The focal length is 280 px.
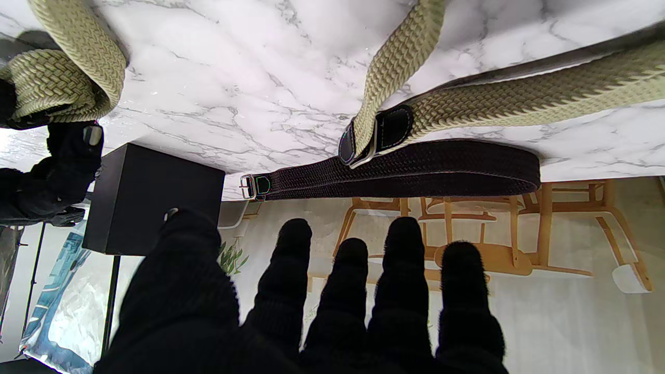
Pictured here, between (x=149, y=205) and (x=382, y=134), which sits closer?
(x=382, y=134)

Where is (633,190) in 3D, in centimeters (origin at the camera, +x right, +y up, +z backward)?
(58.6, 1.5, -53.0)

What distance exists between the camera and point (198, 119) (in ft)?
0.933

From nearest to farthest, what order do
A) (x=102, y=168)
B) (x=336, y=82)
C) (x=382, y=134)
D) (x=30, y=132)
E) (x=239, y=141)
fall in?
(x=336, y=82), (x=382, y=134), (x=239, y=141), (x=30, y=132), (x=102, y=168)

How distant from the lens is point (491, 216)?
60.1 centimetres

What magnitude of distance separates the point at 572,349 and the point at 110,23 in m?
0.736

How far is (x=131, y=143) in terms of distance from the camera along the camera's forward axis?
0.374 m

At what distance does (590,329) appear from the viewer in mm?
485

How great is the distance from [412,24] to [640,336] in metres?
0.658

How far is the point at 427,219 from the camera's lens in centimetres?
65.3

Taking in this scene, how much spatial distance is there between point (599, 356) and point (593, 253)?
17.7cm

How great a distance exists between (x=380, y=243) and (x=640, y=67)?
0.572 m

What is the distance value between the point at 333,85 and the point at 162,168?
31.3 cm

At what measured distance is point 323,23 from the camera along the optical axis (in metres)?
0.151

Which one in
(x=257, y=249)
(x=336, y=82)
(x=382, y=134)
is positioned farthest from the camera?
(x=257, y=249)

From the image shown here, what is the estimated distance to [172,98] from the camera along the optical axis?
0.804 feet

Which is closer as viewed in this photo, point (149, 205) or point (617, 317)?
point (149, 205)

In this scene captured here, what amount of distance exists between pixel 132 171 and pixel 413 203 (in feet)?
1.829

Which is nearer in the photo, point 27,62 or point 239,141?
point 27,62

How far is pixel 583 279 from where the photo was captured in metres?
0.512

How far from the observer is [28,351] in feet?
6.339

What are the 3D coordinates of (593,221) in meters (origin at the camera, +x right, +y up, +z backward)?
(0.511, -0.042, -0.537)

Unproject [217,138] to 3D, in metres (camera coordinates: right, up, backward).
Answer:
(-0.128, 0.071, -0.333)
